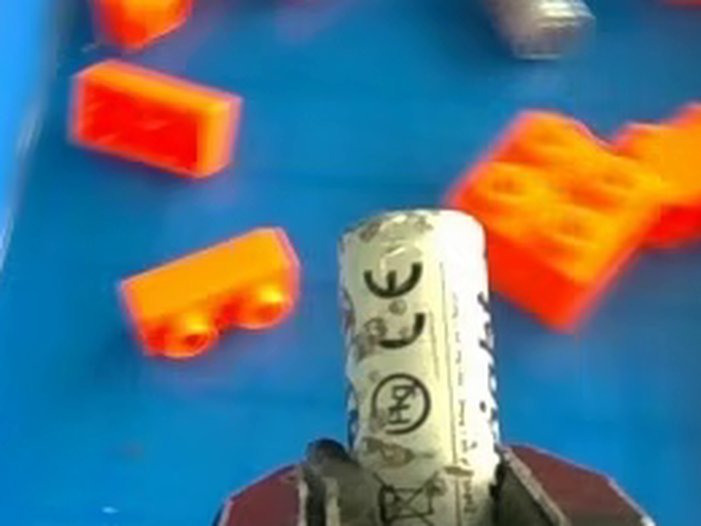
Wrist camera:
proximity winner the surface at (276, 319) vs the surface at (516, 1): the surface at (276, 319)
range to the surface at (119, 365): 20.7 cm
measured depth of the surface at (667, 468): 20.0 cm
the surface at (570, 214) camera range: 20.6 cm
